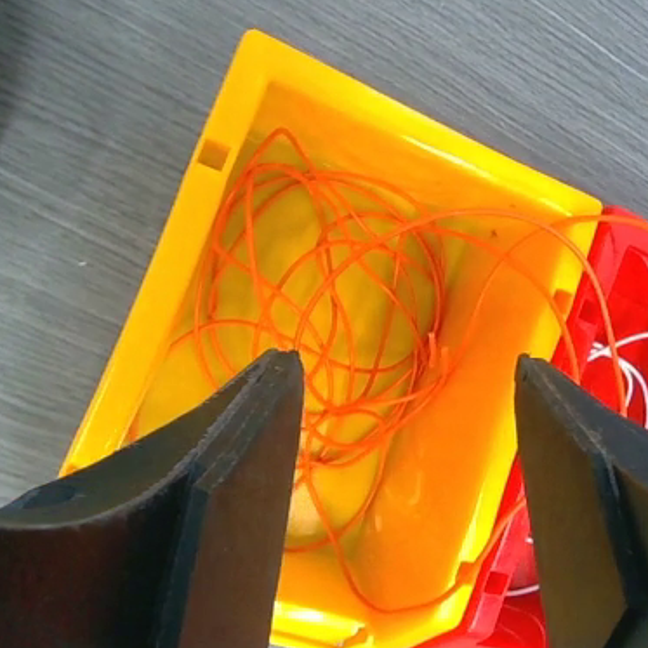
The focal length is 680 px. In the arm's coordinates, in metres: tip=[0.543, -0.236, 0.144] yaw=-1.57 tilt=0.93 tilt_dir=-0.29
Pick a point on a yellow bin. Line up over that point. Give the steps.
Yellow bin: at (429, 522)
Going straight down, the gripper lands at: (298, 340)
Offset right in the picture ≈ 0.041 m
Offset up in the picture ≈ -0.064 m
Picture right, in the arm's axes = (cos(yaw), sin(yaw)) = (cos(-1.57), sin(-1.57)) = (0.001, -1.000)
Picture up, in the arm's axes = (-sin(yaw), cos(yaw)) = (1.000, 0.001)
Move = offset right * picture right + offset up * picture up = 0.041 * (0.001, -1.000) + (-0.064) * (1.000, 0.001) = (-0.064, -0.041) m
New position = tip + move = (0.543, -0.236) + (-0.064, -0.041) = (0.479, -0.277) m
Length of the move = sqrt((-0.064)^2 + (-0.041)^2) = 0.076 m
Lined up to begin with (within 0.02 m)? 0.076 >= 0.02, so no
